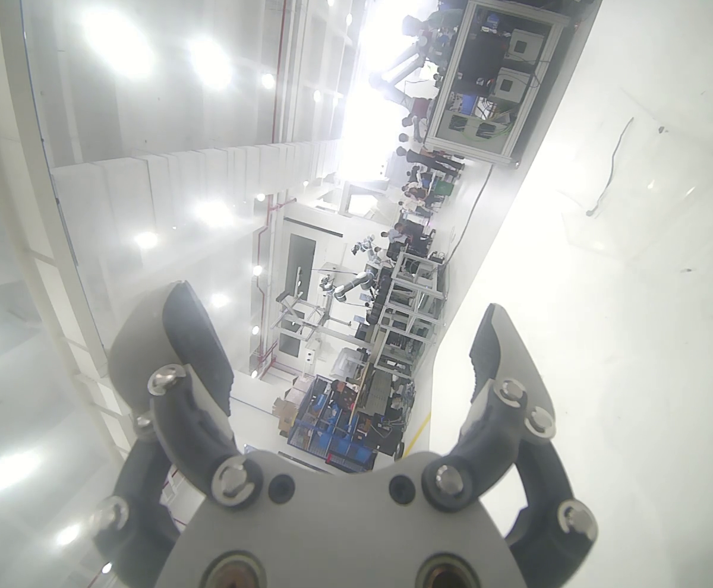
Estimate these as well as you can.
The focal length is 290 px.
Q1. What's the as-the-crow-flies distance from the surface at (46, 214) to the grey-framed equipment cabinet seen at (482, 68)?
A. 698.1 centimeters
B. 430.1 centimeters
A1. B

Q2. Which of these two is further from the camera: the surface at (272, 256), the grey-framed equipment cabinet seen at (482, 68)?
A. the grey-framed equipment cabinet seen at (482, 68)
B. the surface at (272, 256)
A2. B

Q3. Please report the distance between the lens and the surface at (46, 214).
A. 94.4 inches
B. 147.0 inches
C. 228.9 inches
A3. A

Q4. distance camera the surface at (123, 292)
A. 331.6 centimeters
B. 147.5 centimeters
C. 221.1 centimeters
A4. A

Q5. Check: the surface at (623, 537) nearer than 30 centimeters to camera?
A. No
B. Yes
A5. B

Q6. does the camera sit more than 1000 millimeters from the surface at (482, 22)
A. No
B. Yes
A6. B

